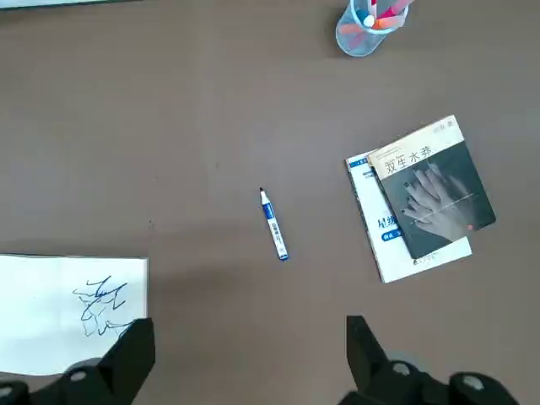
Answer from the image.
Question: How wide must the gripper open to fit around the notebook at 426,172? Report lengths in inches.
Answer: Approximately 6.4 inches

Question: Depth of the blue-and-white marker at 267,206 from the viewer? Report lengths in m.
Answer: Approximately 0.582 meters

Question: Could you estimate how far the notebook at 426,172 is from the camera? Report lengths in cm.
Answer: Approximately 57.4 centimeters

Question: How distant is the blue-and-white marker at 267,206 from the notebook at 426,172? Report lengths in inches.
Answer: Approximately 11.3 inches

